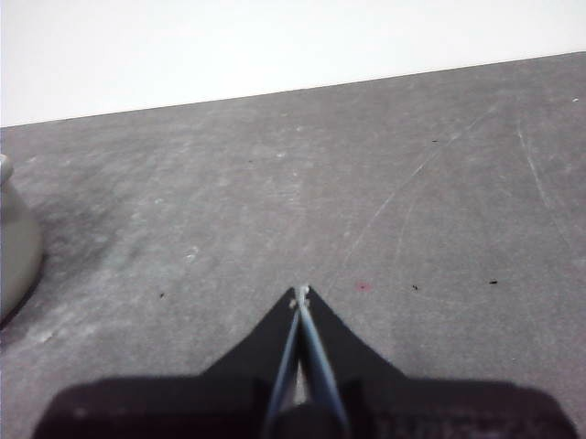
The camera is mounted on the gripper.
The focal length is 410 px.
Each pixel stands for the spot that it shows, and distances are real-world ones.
distance from point <246, 311> to point <149, 337> ... 0.070 m
distance from point <8, 271> to point <508, 340> ... 0.350 m
distance from point <426, 116> to point <441, 273> ... 0.313 m
depth of point <508, 340> ... 0.247 m
depth of point <550, 293> ... 0.271 m
